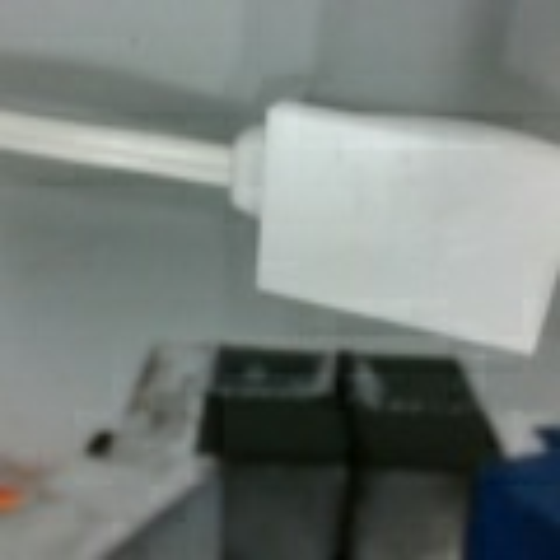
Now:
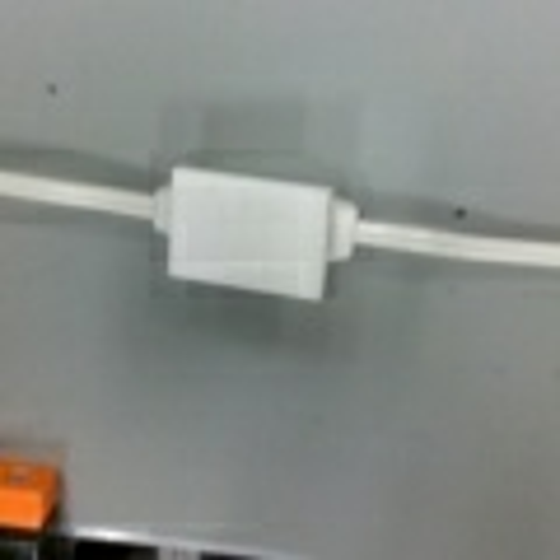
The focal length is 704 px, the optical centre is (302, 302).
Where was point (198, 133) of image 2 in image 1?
[309, 28]
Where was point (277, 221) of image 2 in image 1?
[463, 209]
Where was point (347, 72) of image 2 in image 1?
out of view
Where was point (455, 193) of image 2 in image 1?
out of view
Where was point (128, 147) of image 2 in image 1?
[186, 56]
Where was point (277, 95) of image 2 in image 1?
out of view
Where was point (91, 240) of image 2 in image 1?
[132, 211]
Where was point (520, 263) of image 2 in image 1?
out of view
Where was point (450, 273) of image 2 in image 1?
out of view
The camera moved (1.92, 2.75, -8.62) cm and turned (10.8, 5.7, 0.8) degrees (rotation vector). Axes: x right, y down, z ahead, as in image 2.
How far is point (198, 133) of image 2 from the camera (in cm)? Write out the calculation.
Same point in image 1: (309, 28)
Lens distortion: small
Without the rotation = (309, 28) rotated by (-10.8, -5.7, -0.8) degrees = (237, 172)
Parallax in x = 237 - 198 = 39 px
Pixels from centre = 237 - 302 = -65 px
Depth = (focal length * move right - pixels from centre * move ahead) / parallax = (704 * 1.92 - (-65) * (-8.62)) / 39 = (1351.68 - 560.3) / 39 = 791.38 / 39 = 20.3 cm
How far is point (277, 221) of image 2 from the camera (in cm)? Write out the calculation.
Same point in image 1: (463, 209)
Lens distortion: small
Without the rotation = (463, 209) rotated by (-10.8, -5.7, -0.8) degrees = (389, 341)
Parallax in y = 341 - 221 = 120 px
Pixels from centre = 341 - 302 = 39 px
Depth = (focal length * move down - pixels from centre * move ahead) / parallax = (704 * 2.75 - 39 * (-8.62)) / 120 = (1936 - (-336.18)) / 120 = 2272.18 / 120 = 18.9 cm
